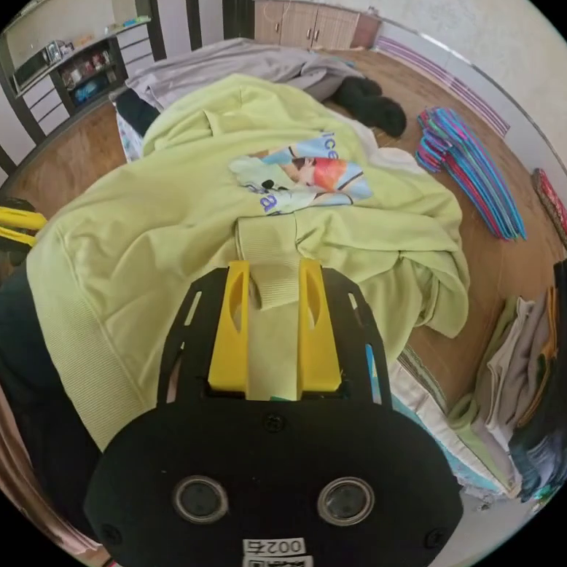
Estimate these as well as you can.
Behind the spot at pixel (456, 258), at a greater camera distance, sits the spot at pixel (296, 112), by 0.07 m.
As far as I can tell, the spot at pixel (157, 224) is 0.24 m from the camera.
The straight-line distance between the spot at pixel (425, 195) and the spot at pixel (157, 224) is 0.48 m.
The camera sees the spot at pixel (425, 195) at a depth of 0.33 m.
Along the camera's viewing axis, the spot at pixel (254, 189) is 0.28 m out.
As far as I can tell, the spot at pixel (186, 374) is 0.06 m from the camera.
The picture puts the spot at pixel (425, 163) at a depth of 0.45 m.
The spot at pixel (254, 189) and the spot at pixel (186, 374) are 0.28 m apart.
